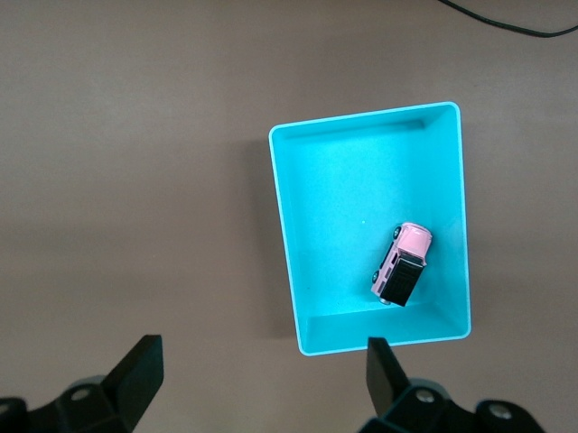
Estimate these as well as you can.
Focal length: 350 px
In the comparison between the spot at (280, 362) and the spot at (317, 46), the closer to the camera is the spot at (317, 46).
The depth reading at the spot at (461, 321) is forty-nine centimetres.
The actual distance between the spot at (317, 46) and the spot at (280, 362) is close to fifty-two centimetres.
